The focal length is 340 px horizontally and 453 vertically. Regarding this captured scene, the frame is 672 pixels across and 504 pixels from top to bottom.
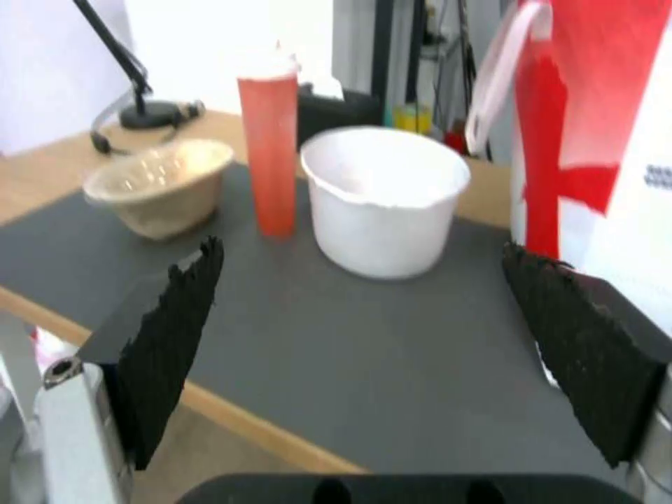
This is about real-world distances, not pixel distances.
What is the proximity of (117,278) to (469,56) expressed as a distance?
2.713 meters

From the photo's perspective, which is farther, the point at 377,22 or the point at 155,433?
the point at 377,22

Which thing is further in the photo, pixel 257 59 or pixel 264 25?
pixel 264 25

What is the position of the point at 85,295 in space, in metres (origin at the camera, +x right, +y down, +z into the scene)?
(-0.306, 0.039, 0.406)

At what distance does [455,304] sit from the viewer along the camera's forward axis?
1.375 ft

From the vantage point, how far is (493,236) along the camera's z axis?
1.752 ft

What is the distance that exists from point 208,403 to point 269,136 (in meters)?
0.254

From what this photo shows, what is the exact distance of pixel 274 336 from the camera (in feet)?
1.211

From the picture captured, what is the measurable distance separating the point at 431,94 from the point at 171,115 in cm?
142.8

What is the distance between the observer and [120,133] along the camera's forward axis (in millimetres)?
837

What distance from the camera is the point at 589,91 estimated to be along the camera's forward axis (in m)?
0.265

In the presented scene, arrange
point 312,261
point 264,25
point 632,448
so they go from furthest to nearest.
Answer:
point 264,25
point 312,261
point 632,448

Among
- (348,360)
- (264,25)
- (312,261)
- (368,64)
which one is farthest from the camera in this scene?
(368,64)

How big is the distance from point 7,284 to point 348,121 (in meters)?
0.564

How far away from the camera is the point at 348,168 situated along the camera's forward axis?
577mm

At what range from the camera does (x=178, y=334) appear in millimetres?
91

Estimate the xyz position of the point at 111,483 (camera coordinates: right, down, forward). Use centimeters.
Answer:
(-3.7, 2.8, 5.4)

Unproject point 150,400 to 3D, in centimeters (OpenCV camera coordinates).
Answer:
(-4.4, 2.6, 8.0)

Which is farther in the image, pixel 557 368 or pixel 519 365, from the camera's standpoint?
pixel 519 365

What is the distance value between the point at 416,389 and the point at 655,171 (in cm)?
22.9

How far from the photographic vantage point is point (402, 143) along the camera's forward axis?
1.879 feet

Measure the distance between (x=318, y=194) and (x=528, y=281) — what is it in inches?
13.28

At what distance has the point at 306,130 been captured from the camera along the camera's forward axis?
74.9 cm
